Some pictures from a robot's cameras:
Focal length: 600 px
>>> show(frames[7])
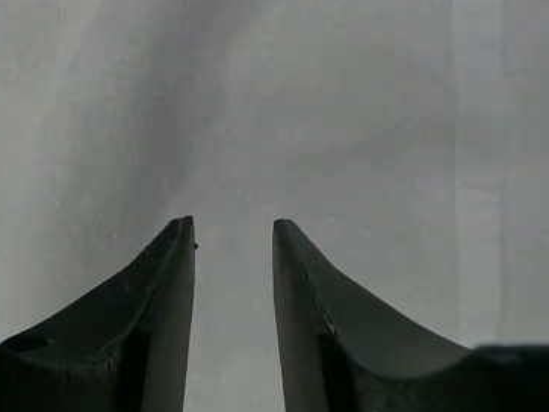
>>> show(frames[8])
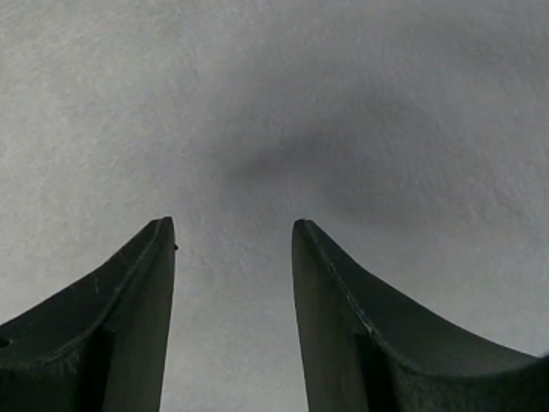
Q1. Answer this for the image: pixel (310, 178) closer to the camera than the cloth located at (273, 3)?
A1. No.

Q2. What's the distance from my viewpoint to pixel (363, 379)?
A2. 6.9 centimetres.

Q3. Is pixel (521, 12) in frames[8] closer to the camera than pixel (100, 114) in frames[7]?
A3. Yes.

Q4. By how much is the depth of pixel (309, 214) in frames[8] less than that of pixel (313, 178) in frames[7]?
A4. 3.6 centimetres.

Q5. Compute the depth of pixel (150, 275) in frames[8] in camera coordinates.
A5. 10.8 centimetres.

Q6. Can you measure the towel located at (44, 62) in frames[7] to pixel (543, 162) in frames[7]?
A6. 17.0 centimetres.

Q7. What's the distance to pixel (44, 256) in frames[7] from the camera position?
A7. 21.8 centimetres.

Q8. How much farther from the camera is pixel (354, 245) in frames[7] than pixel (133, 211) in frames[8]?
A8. 3.7 centimetres.

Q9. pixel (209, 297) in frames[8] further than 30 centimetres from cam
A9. No.

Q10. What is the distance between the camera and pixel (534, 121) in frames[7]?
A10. 19.9 centimetres.

